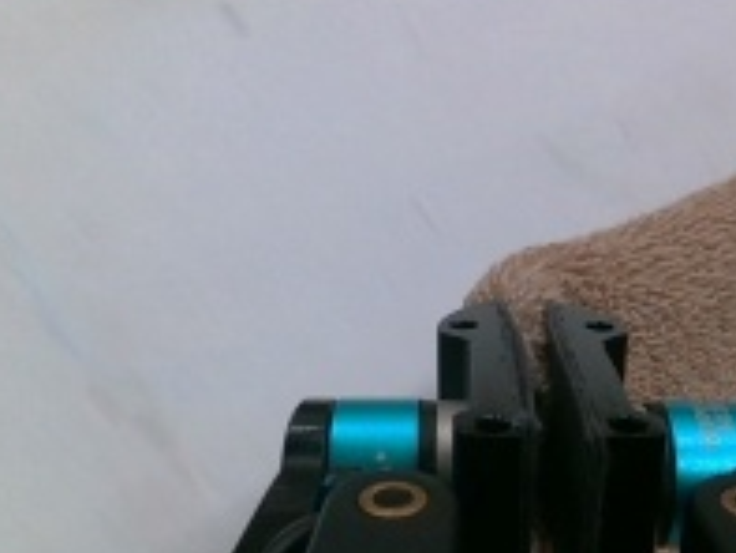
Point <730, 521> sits 6.3 cm from the camera.
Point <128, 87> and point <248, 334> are 9.9 cm apart.
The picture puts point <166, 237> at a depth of 21.4 cm.
